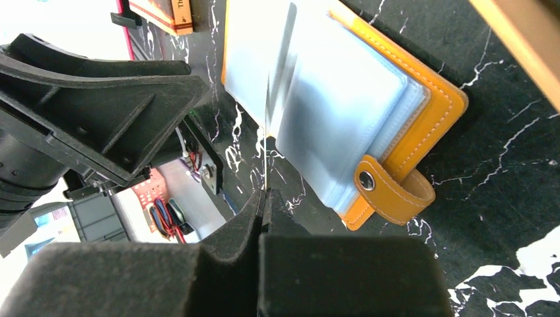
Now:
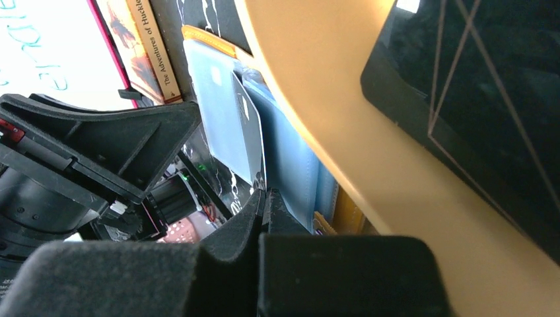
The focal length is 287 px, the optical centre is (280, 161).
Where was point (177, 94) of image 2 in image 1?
[188, 20]
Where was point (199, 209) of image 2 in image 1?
[184, 155]
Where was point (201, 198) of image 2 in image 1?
[188, 144]
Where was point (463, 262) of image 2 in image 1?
out of view
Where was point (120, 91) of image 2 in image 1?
[113, 15]
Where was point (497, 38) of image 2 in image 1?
out of view
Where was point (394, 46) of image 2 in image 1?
out of view
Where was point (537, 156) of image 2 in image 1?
out of view
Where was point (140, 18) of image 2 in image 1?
out of view
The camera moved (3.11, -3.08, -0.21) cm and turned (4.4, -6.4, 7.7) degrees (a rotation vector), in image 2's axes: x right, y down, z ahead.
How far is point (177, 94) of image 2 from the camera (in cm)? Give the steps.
In image 1: (188, 20)
Lens distortion: small
Corrected for the turn = (188, 20) rotated by (-4.4, 6.4, -7.7) degrees = (209, 61)
Shift in y = 61 - 94 = -33 px
Pixels from centre = 61 - 161 = -100 px
Depth = (focal length * move down - pixels from centre * move ahead) / shift = (287 * (-3.08) - (-100) * (-0.21)) / (-33) = (-883.96 - 21) / (-33) = -904.96 / (-33) = 27.4 cm
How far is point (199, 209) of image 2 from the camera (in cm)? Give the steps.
In image 1: (184, 155)
Lens distortion: small
Corrected for the turn = (184, 155) rotated by (-4.4, 6.4, -7.7) degrees = (220, 187)
Shift in y = 187 - 209 = -22 px
Pixels from centre = 187 - 161 = 26 px
Depth = (focal length * move down - pixels from centre * move ahead) / shift = (287 * (-3.08) - 26 * (-0.21)) / (-22) = (-883.96 - (-5.46)) / (-22) = -878.5 / (-22) = 39.9 cm
